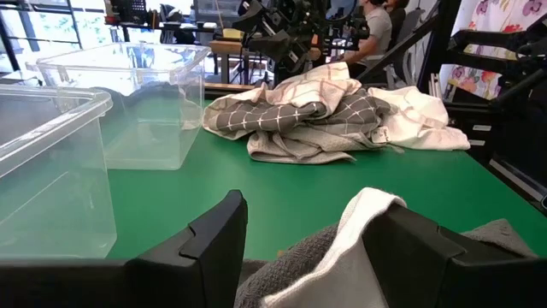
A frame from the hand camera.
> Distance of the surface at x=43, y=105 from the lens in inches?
about 9.7 in
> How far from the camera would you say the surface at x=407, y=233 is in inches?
about 2.8 in
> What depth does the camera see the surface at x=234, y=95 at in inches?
about 22.6 in
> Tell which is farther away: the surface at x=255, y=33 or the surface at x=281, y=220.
the surface at x=255, y=33
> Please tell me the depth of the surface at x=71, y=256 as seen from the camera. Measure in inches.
about 9.0 in
